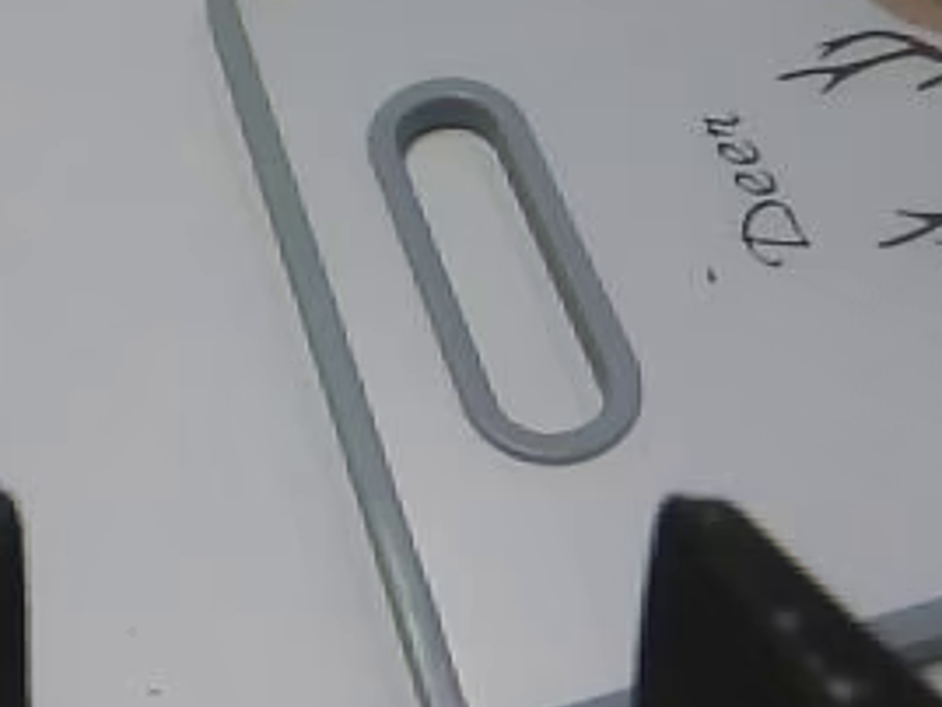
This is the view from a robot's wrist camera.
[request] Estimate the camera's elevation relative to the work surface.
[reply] 33.5 centimetres.
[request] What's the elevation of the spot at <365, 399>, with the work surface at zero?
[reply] 0.0 centimetres.
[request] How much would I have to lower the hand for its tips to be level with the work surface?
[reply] 22.2 centimetres.
